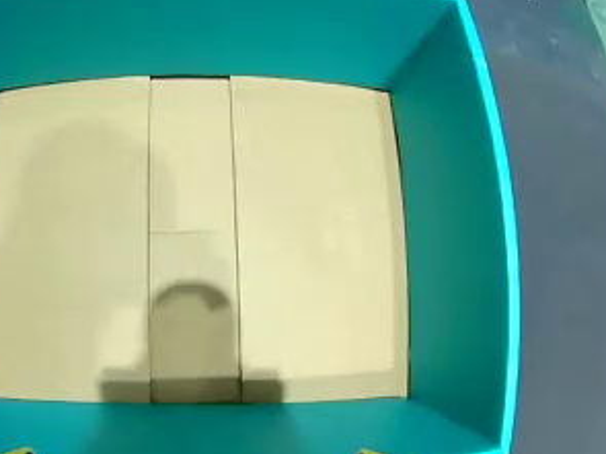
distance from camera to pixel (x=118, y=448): 210 mm
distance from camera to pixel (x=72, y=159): 314 mm
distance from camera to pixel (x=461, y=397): 273 mm
